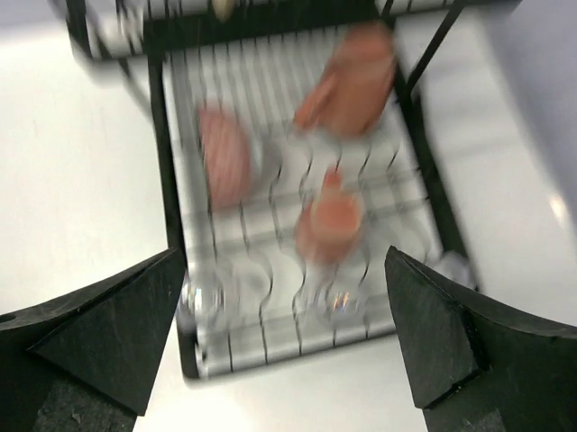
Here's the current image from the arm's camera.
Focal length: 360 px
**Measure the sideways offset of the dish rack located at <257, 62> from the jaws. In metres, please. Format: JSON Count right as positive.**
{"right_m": -0.047}

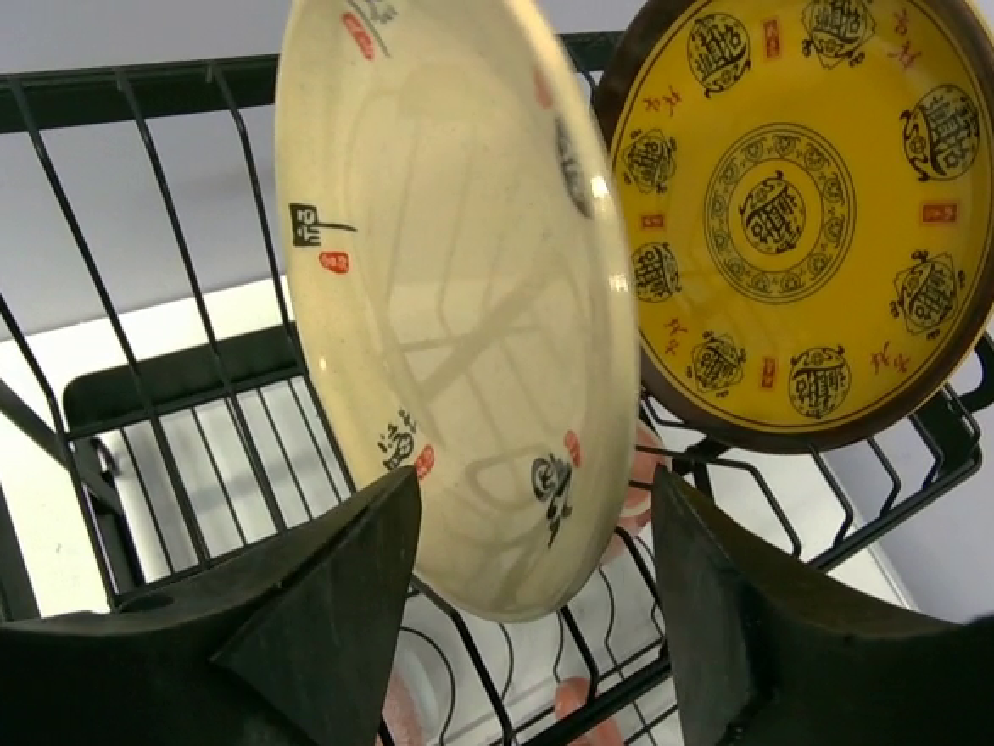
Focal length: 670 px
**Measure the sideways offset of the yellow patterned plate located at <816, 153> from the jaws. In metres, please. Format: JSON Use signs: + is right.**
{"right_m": 0.081}

